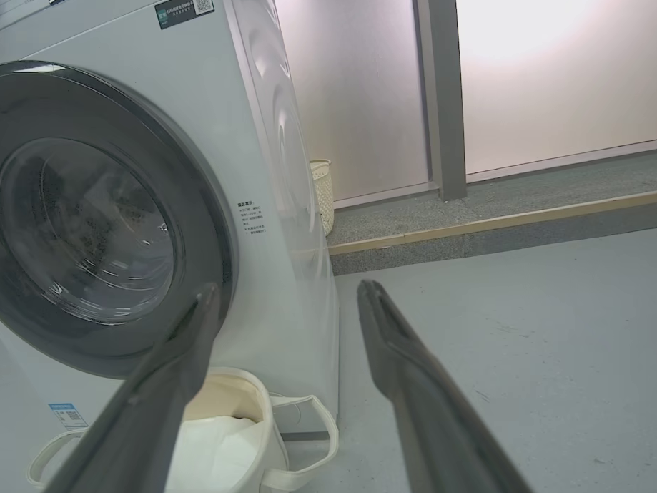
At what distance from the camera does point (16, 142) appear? 43 centimeters.
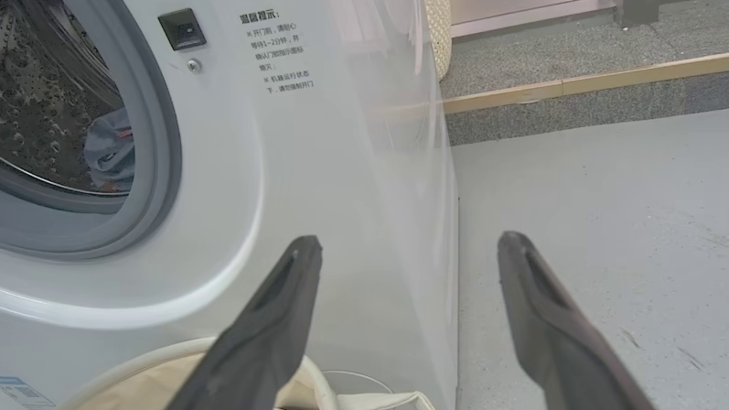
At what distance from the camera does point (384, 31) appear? 37 centimeters.
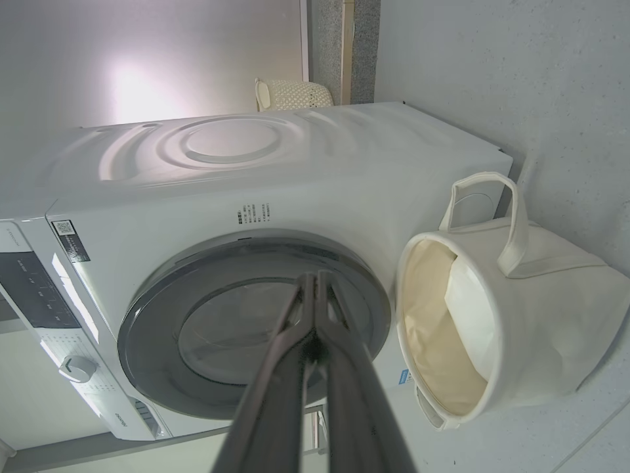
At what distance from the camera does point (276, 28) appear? 116 centimeters.
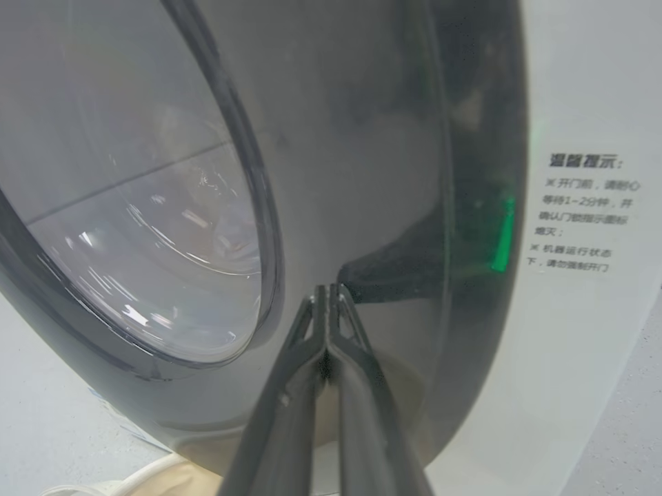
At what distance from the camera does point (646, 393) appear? 57 centimeters.
